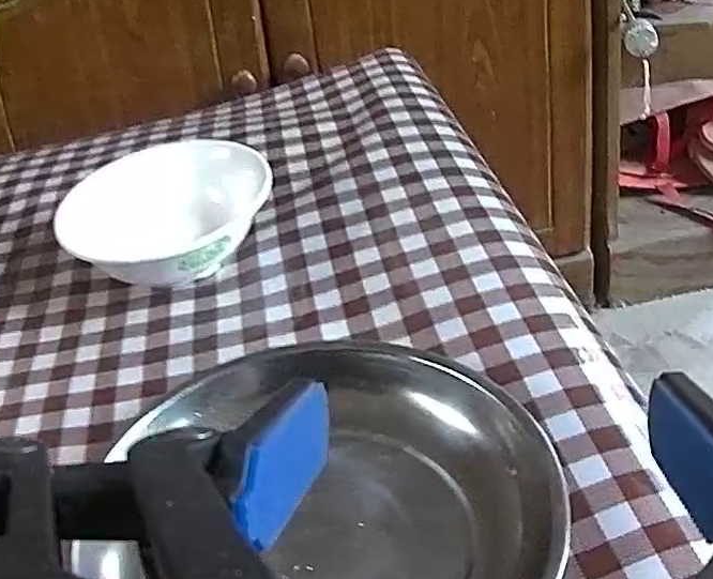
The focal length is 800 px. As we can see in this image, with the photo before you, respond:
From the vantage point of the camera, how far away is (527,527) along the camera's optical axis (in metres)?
0.303

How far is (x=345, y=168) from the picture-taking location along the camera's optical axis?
59.6 centimetres

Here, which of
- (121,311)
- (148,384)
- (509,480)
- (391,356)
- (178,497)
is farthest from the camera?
(121,311)

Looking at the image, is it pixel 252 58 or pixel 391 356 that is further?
pixel 252 58

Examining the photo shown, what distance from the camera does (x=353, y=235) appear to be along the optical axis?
1.721ft

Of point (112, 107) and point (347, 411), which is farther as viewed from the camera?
point (112, 107)

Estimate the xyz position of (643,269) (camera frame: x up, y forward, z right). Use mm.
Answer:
(25, 1080, 406)

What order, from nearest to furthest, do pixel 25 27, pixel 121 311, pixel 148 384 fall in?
pixel 148 384, pixel 121 311, pixel 25 27

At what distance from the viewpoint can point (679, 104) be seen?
1077 millimetres

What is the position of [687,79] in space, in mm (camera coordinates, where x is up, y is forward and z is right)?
(362, 1265, 572)

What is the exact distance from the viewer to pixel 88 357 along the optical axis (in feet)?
1.531

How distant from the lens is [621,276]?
1.086 m

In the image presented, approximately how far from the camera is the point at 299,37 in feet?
2.736

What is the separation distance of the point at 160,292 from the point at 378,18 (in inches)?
17.94

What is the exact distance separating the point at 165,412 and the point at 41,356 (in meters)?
0.142

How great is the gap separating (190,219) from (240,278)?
78mm

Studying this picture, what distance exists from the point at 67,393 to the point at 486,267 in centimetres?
25.9

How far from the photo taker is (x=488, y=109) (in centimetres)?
90.0

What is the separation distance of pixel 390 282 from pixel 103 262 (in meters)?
0.176

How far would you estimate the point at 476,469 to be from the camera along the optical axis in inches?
13.39

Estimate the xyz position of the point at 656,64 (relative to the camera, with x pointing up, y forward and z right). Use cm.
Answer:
(37.9, 124.2, 50.4)

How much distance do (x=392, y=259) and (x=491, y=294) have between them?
0.077 meters

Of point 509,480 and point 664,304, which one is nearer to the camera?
point 509,480
